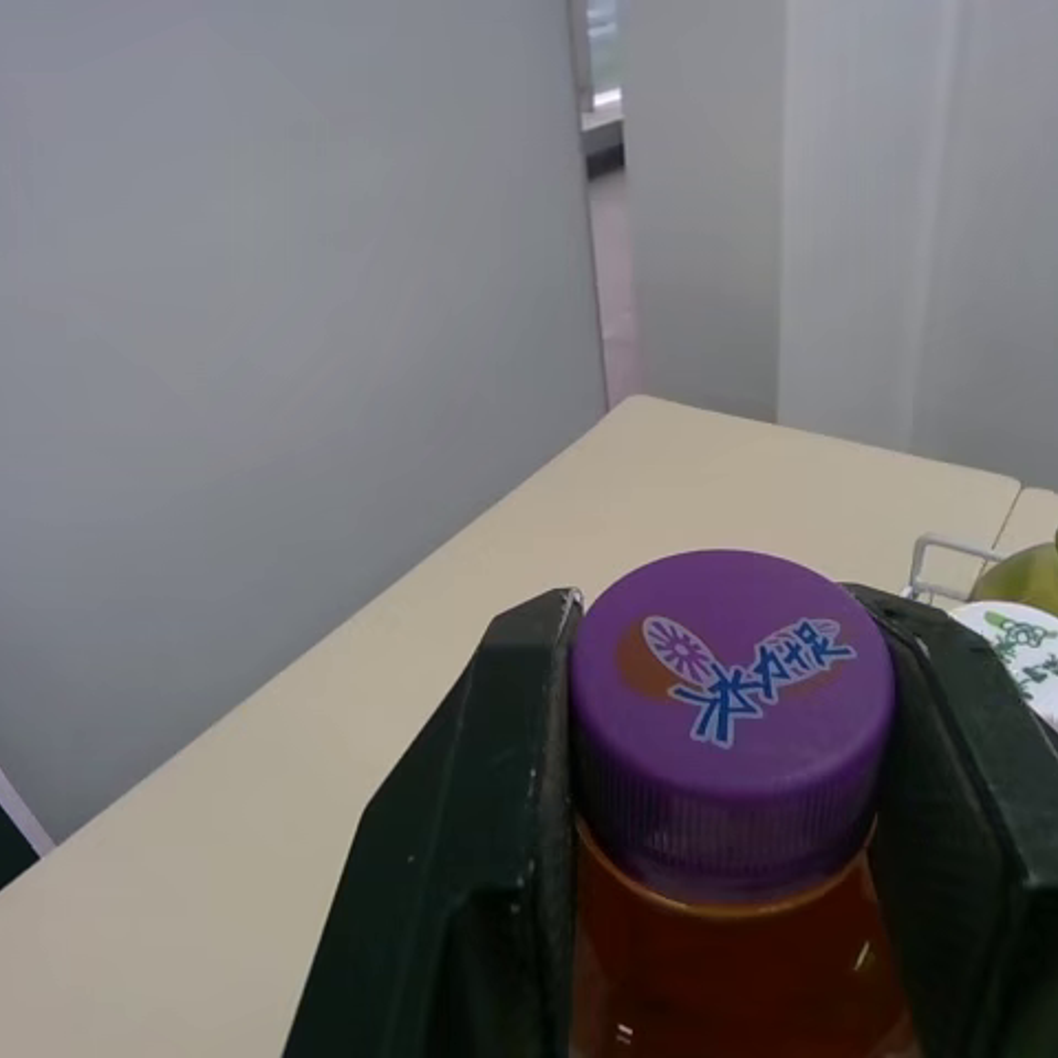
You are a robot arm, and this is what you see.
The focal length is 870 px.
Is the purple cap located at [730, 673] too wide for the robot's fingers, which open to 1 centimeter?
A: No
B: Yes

B

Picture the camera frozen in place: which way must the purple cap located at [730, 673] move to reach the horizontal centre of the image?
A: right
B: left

B

